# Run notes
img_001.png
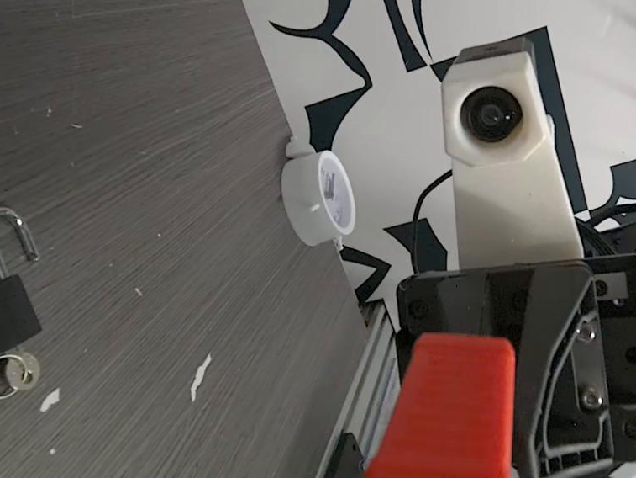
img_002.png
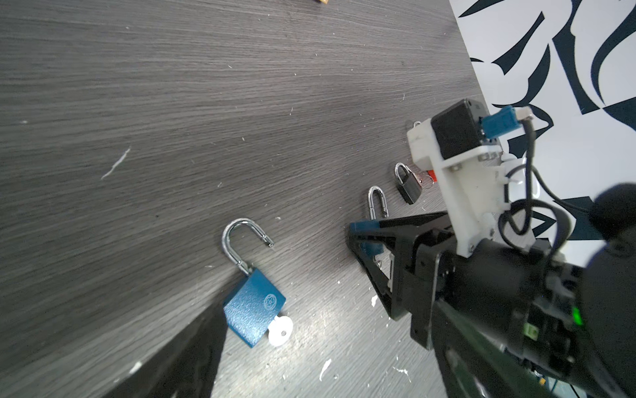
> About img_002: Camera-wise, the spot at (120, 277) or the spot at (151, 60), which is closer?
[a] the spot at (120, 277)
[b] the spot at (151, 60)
a
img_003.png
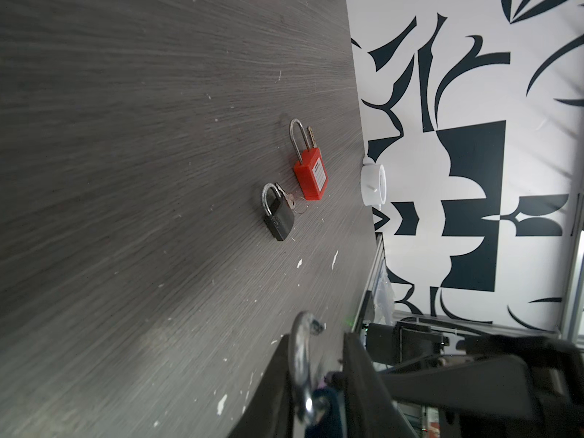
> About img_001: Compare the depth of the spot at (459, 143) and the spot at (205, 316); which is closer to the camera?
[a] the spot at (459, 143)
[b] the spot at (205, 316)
a
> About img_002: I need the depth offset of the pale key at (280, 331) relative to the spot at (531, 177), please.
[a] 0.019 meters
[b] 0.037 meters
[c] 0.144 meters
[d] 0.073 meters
b
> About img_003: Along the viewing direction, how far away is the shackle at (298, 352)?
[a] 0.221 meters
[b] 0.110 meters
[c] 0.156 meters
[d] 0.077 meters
d
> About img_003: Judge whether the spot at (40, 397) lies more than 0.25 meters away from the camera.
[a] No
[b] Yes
a
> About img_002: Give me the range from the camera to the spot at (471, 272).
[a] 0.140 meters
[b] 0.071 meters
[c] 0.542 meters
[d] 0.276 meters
a
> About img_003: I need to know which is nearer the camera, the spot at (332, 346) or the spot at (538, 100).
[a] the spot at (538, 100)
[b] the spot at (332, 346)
b
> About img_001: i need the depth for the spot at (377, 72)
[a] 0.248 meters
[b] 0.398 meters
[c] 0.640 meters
c
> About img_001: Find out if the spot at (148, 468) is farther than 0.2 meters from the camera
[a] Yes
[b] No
a
